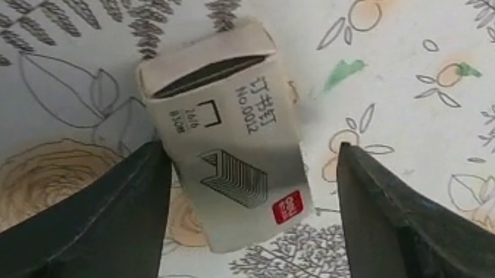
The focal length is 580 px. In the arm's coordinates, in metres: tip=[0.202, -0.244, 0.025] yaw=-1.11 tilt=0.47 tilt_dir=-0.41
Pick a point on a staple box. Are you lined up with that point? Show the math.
Staple box: at (223, 133)
Where the gripper would land: (252, 155)
Gap right in the picture ~ -0.009 m
Gap up in the picture ~ 0.013 m
Picture right, in the arm's axes = (cos(yaw), sin(yaw)) = (cos(-1.11), sin(-1.11)) = (0.445, -0.896)
Picture up, in the arm's axes = (-sin(yaw), cos(yaw)) = (0.896, 0.445)
Move = gap right * picture right + gap up * picture up = -0.009 * (0.445, -0.896) + 0.013 * (0.896, 0.445) = (0.008, 0.014) m
Goal = tip + move = (0.202, -0.244) + (0.008, 0.014) = (0.210, -0.230) m
Distance to move = sqrt(0.008**2 + 0.014**2) = 0.016 m
Lined up (within 0.02 m)? 0.016 < 0.02, so yes
